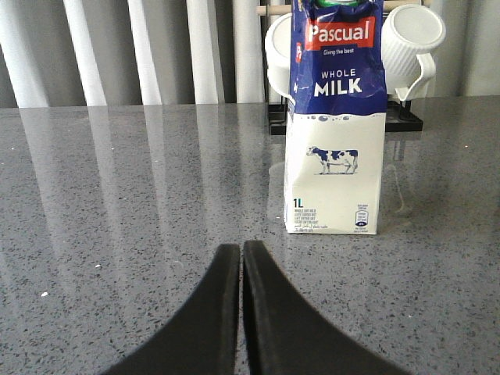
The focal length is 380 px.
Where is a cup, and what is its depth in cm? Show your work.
Location: (276, 43)
Opposite edges: (277, 92), (278, 18)
Apparent size = √((278 - 277)² + (92 - 18)²) = 74 px
True size ≈ 10.0 cm
Distance = focal length · true size / apparent size = 380 · 10.0 / 74 = 51.4 cm
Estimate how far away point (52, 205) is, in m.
0.399
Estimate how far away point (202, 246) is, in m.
0.320
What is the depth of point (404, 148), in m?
0.504
